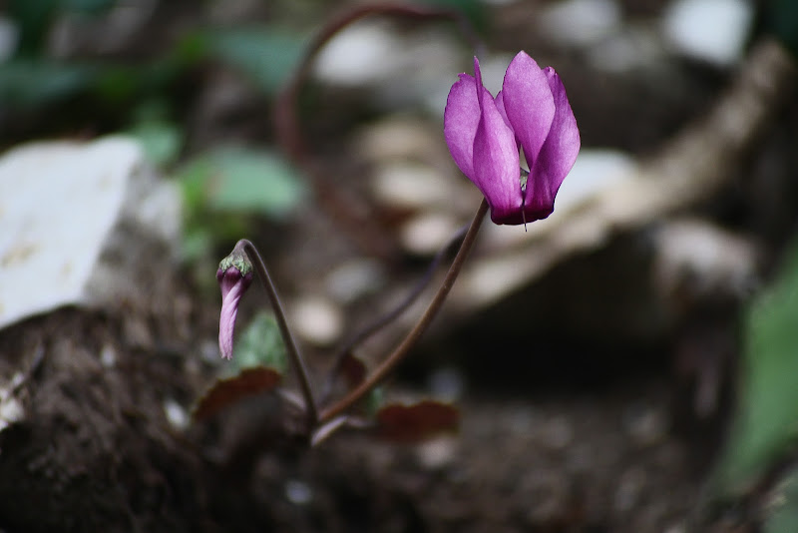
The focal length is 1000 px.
For the pink cyclamen flower @ (512, 132), the width is 1.7 centimeters.
